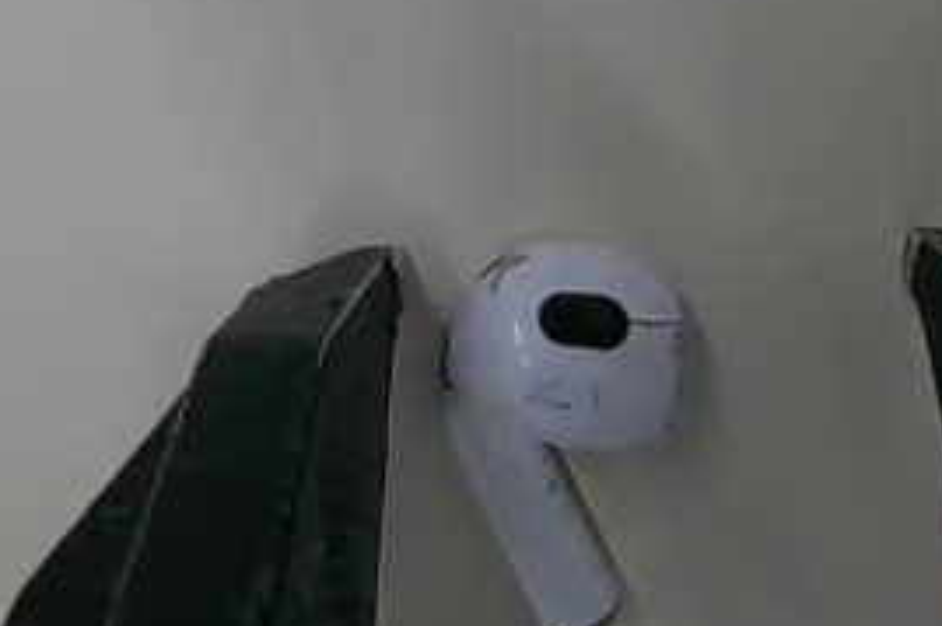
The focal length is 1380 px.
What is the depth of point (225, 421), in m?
0.074
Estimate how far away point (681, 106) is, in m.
0.104
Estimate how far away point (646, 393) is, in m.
0.096
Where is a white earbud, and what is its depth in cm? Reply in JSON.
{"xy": [562, 354], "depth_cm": 9.5}
